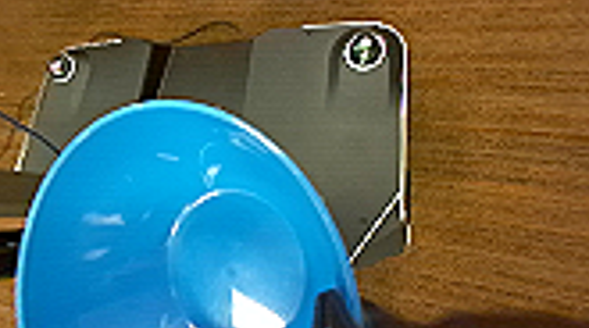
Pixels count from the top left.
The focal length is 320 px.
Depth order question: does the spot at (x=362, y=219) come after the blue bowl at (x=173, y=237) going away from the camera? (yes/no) Yes.
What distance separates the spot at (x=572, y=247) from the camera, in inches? Roughly 24.1 in.
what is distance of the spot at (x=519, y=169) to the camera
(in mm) About 642 mm.
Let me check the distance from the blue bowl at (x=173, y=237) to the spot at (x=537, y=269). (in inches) It comes to 28.2 in.
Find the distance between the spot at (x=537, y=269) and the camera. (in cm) Somewhere near 62.6 cm.
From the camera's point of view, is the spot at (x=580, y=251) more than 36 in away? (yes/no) No.
